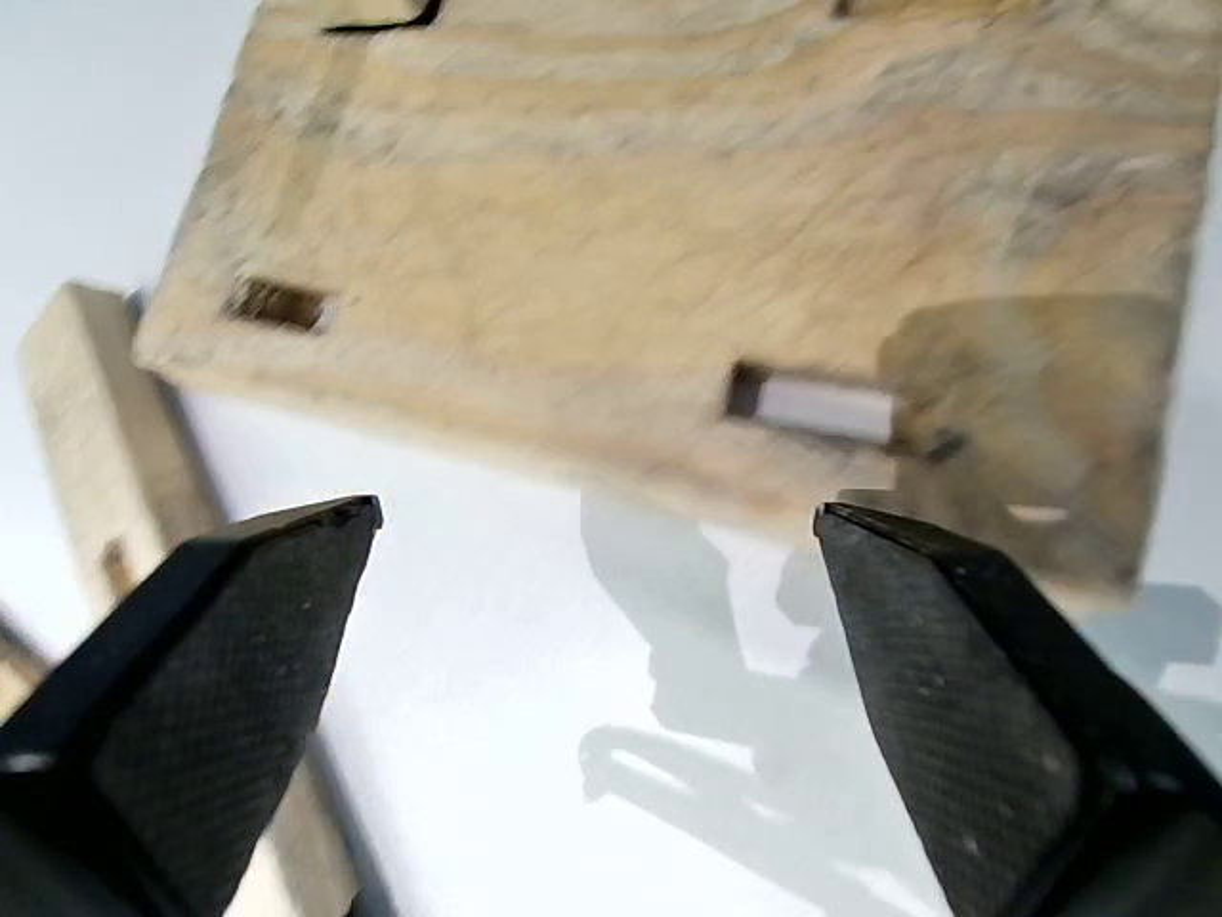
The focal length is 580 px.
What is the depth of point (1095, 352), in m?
0.102
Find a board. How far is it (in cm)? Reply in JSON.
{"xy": [506, 230], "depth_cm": 14.0}
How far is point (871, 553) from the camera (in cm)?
8.2
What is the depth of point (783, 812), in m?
0.124
